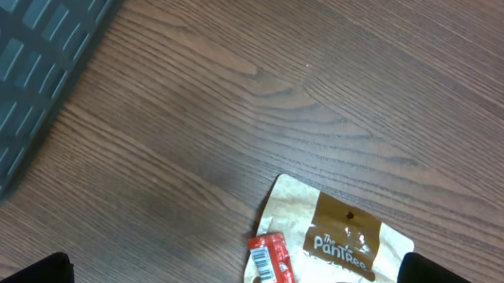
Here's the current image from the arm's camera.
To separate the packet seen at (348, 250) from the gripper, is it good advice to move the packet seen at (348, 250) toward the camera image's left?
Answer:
No.
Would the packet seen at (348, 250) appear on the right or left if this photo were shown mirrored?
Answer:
Left.
